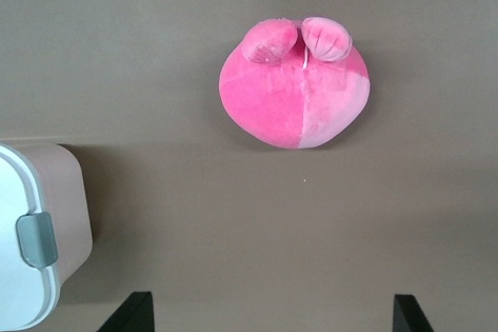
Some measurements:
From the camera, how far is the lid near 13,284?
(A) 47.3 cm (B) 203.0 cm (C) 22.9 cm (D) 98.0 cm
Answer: A
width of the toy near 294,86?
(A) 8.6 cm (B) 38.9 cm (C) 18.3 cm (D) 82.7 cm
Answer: C
